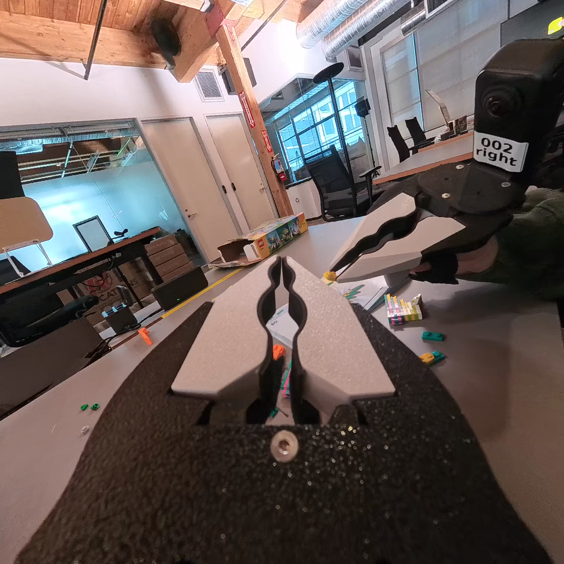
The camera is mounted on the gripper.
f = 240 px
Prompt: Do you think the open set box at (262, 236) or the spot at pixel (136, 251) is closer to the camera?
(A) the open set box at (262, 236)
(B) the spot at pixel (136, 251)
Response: A

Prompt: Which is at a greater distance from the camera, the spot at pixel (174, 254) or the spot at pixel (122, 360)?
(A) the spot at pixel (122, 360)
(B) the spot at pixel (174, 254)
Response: B

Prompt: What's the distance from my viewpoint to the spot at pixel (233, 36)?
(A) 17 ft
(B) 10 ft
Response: B

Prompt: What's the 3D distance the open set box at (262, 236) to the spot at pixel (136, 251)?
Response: 4 ft.

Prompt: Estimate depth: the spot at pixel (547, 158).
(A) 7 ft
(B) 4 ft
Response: A

